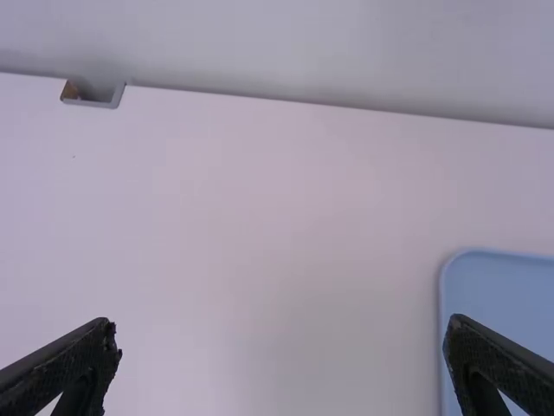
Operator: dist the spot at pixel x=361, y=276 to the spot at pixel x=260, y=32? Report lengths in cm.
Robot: Roughly 23.8 centimeters.
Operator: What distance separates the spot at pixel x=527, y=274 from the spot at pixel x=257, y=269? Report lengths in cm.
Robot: Looks like 23.2 centimeters.
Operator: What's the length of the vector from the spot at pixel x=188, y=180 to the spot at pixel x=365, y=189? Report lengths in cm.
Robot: The distance is about 16.9 centimeters.
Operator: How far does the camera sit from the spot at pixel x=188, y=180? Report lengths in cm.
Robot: That's 32.4 centimeters.
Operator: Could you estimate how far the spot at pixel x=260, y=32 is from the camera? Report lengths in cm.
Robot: The camera is 30.9 centimeters from the spot at pixel x=260, y=32.
